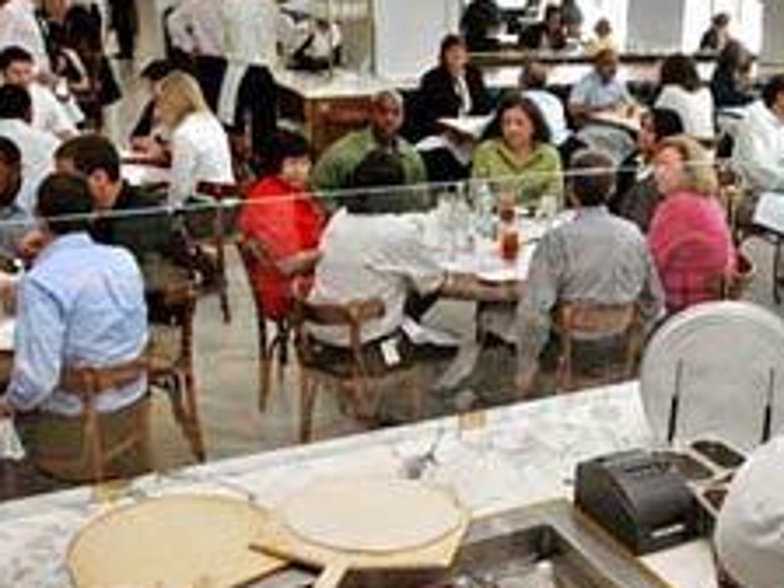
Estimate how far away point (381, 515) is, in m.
2.194
